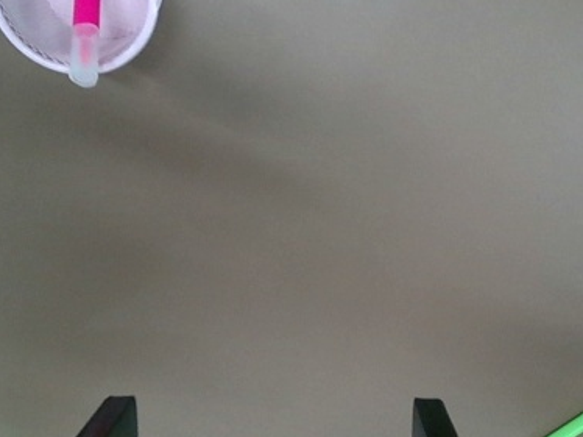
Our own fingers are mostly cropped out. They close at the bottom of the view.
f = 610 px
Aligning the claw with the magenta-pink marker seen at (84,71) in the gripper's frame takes 11.9 centimeters left and 11.6 centimeters up.
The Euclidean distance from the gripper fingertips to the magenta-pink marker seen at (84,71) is 25.1 centimeters.
